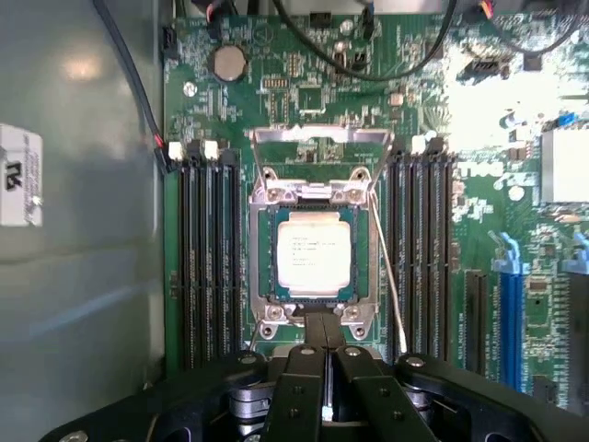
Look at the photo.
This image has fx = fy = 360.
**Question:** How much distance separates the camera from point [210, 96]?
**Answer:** 22.1 cm.

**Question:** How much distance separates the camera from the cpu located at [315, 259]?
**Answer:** 21.3 cm.

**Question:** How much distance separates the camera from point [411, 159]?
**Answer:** 20.8 cm.

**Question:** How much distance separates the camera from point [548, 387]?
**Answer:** 21.5 cm.

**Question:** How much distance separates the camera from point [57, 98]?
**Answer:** 13.1 cm.

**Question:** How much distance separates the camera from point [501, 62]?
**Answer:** 20.9 cm.

